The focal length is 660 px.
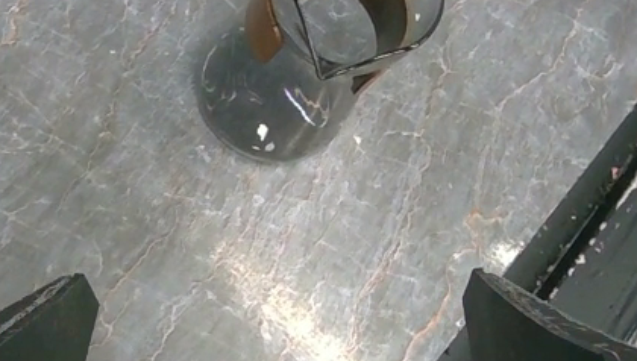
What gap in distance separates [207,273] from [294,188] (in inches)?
2.78

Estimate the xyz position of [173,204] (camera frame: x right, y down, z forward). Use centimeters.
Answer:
(-7.8, 1.3, 34.6)

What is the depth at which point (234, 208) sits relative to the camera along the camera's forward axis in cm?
35.8

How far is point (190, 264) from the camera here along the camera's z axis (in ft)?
1.120

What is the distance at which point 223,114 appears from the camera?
1.207ft

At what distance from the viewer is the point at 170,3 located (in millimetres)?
374

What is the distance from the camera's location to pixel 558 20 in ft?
1.582

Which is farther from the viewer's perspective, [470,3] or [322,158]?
[470,3]

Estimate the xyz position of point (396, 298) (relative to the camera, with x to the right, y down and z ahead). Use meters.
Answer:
(0.045, 0.069, 0.381)

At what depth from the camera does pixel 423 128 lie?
1.367 feet

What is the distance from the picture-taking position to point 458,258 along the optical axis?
0.403 meters

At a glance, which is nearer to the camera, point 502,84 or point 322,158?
point 322,158

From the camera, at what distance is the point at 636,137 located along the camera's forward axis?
19.23 inches

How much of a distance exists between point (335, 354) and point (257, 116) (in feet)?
0.459

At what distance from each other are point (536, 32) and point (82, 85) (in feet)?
1.018

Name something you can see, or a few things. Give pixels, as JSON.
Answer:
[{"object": "brown collar", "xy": [322, 38]}]

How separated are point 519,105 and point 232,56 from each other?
199 millimetres
